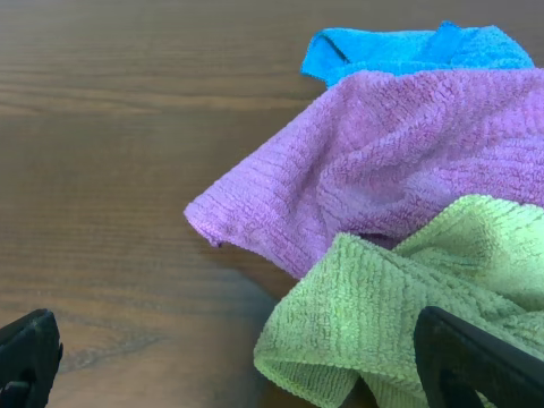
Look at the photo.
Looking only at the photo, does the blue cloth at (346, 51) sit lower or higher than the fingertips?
higher
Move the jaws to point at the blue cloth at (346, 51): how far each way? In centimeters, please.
9.3 centimetres to the right / 5.9 centimetres up
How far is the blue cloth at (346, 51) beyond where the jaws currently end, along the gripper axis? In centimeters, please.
25.4 centimetres
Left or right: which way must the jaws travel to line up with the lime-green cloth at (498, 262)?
right
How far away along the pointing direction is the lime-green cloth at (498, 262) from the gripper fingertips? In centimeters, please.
6.4 centimetres
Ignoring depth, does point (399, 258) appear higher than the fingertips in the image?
yes
